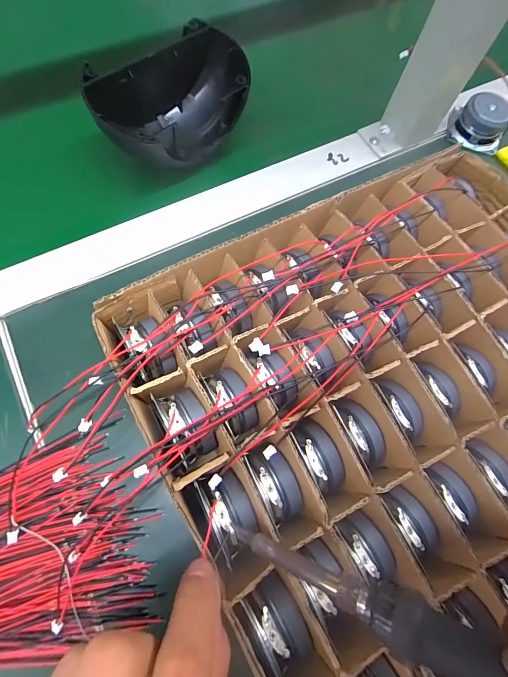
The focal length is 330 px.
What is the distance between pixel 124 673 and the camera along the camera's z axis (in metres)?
0.11

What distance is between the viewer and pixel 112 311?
8.05 inches

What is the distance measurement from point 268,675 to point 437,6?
440 millimetres

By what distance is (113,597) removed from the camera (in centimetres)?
20.4

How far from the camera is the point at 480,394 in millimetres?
204

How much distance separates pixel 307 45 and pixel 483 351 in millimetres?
505

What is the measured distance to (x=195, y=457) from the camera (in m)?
0.20

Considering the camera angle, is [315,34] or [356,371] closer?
[356,371]

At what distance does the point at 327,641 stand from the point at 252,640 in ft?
0.12

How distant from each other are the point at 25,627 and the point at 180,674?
0.496 ft

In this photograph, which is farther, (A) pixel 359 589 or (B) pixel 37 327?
(B) pixel 37 327

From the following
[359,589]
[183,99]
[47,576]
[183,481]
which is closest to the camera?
[359,589]

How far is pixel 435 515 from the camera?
0.19 meters

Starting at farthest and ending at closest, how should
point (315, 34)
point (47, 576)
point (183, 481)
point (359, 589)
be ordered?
point (315, 34) > point (47, 576) > point (183, 481) > point (359, 589)

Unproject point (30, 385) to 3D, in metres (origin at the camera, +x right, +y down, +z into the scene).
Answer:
(-0.163, 0.033, 0.238)

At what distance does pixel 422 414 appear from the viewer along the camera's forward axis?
0.21m

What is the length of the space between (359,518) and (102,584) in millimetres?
159

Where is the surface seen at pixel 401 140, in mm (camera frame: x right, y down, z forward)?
(145, -197, 329)

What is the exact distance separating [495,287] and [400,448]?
0.13 metres

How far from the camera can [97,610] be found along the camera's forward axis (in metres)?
0.20

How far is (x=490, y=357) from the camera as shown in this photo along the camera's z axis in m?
0.22

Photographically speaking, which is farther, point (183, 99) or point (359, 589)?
point (183, 99)

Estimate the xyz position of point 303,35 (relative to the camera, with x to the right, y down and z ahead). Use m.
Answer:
(0.071, -0.435, 0.466)
